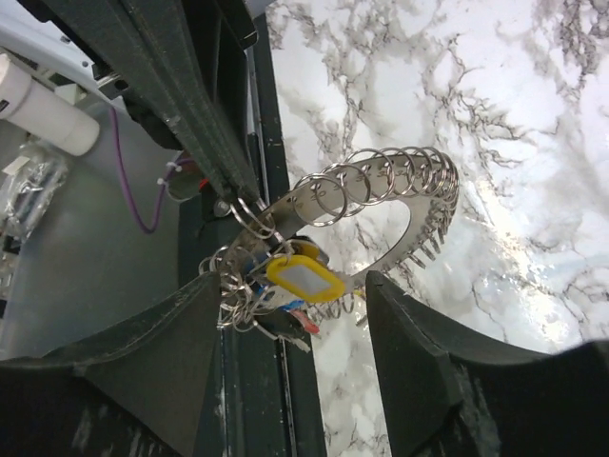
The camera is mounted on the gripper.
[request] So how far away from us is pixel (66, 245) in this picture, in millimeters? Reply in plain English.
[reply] Pixel (66, 245) has a depth from the camera of 599 mm.
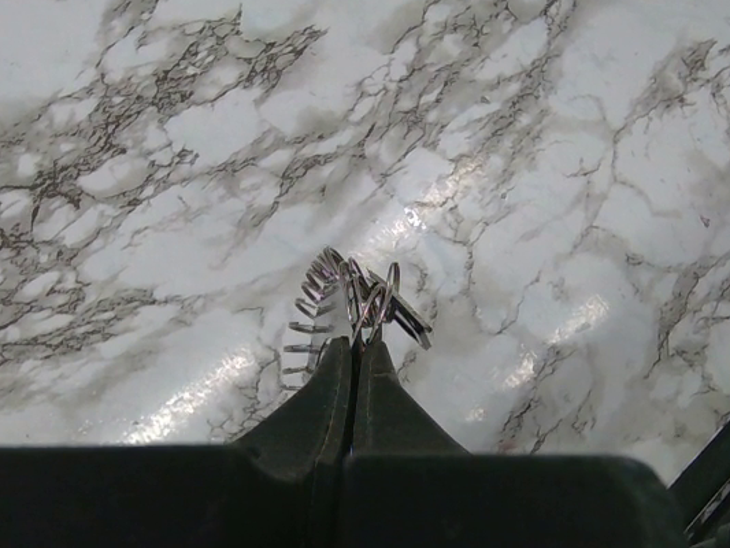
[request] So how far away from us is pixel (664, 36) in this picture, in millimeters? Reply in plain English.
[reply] Pixel (664, 36) has a depth from the camera of 408 mm.
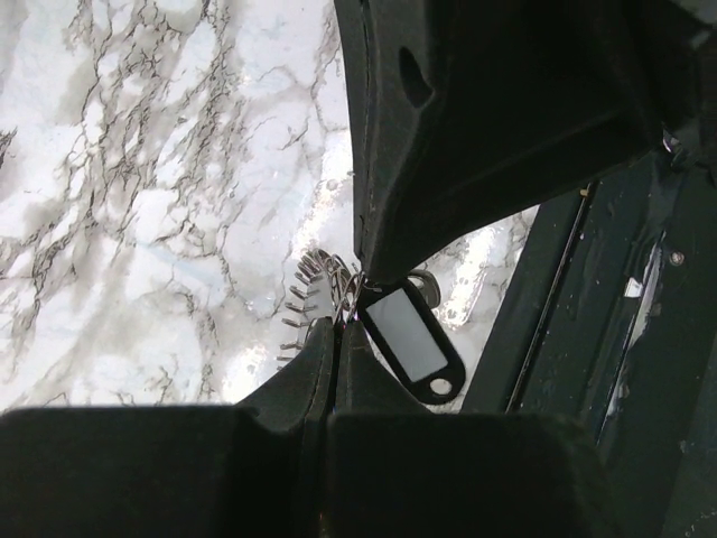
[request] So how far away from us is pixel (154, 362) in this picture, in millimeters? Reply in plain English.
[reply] Pixel (154, 362) has a depth from the camera of 297 mm.
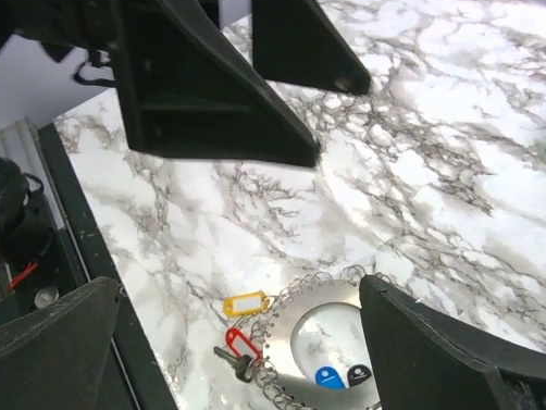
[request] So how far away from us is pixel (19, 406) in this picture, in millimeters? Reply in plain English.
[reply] Pixel (19, 406) has a depth from the camera of 82 mm.
